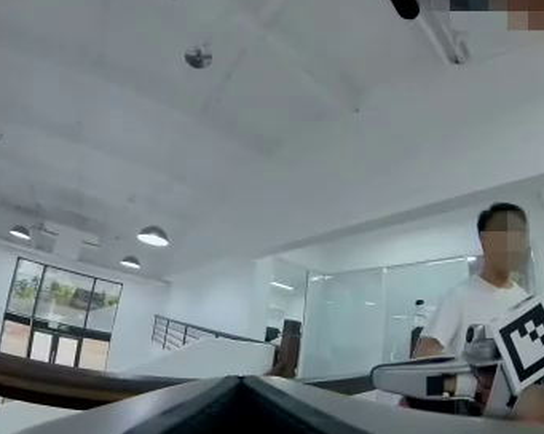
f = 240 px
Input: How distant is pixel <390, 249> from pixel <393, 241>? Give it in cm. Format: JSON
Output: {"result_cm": 14.4}
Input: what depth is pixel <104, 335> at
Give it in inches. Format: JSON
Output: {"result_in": 211.7}
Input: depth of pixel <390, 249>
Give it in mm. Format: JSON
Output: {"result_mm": 3917}
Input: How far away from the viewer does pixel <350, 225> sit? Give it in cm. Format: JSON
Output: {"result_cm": 229.7}
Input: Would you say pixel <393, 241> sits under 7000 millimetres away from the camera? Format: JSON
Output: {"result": true}
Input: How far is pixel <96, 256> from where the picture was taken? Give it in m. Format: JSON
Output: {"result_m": 5.690}
